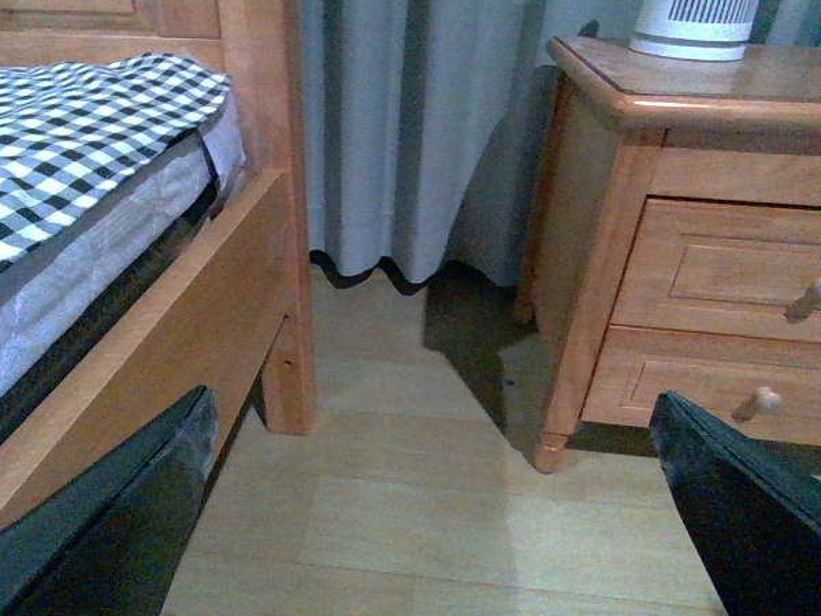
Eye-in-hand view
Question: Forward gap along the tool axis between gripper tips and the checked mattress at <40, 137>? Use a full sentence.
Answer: The fingertips would come level with the checked mattress at <40, 137> after a forward move of 24.2 cm.

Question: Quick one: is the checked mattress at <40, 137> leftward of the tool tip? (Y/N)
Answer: Y.

